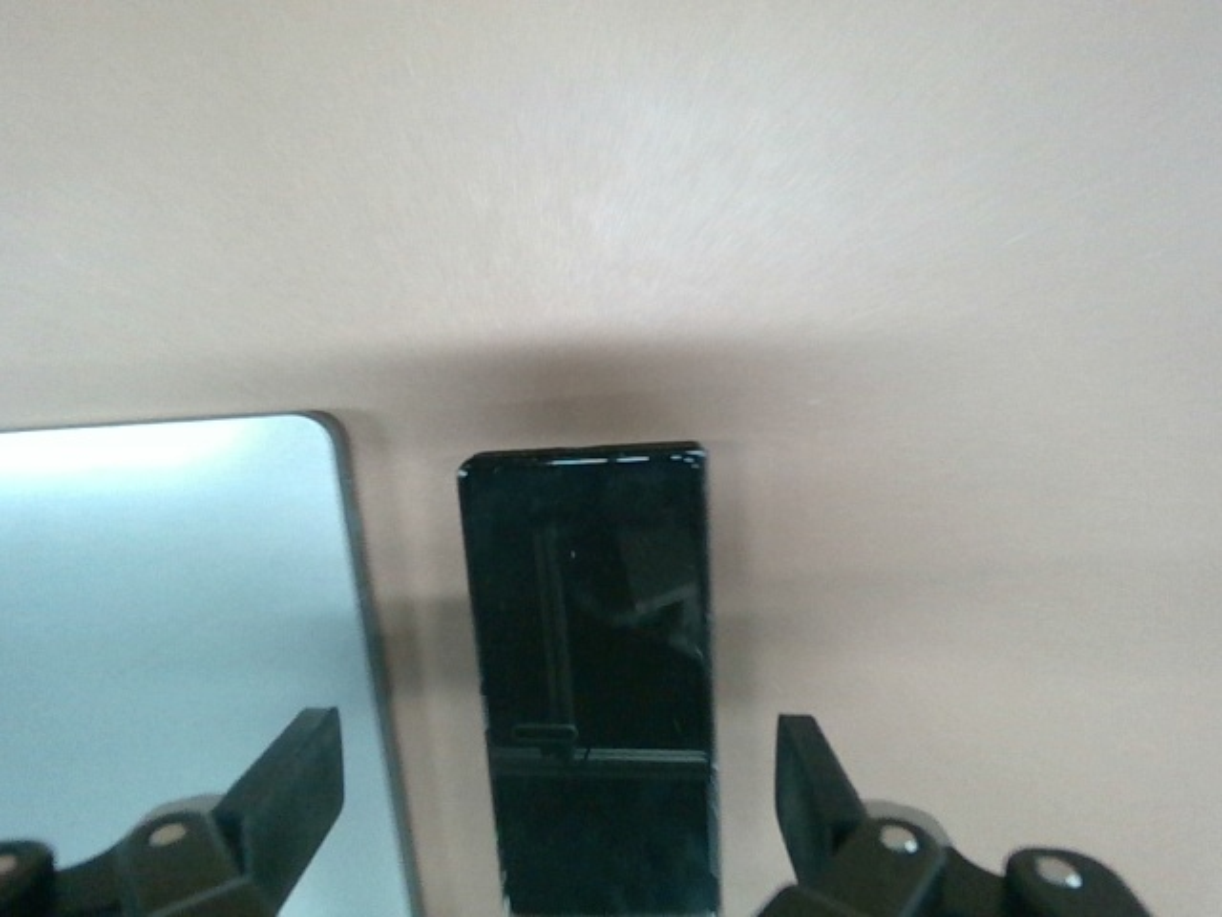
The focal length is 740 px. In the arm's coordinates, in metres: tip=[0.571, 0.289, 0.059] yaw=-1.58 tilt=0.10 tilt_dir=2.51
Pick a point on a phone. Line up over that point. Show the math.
Phone: at (592, 669)
Where the gripper would land: (586, 634)
Offset right in the picture: about 0.002 m
Offset up in the picture: about -0.011 m
Picture right, in the arm's axes = (cos(yaw), sin(yaw)) = (cos(-1.58), sin(-1.58)) = (-0.009, -1.000)
Picture up, in the arm's axes = (-sin(yaw), cos(yaw)) = (1.000, -0.009)
Move = offset right * picture right + offset up * picture up = 0.002 * (-0.009, -1.000) + (-0.011) * (1.000, -0.009) = (-0.011, -0.002) m
Target = tip + move = (0.571, 0.289) + (-0.011, -0.002) = (0.560, 0.287) m
Distance to move = sqrt((-0.011)^2 + (-0.002)^2) = 0.011 m
Lined up before moving (within 0.02 m)? 0.011 < 0.02, so yes
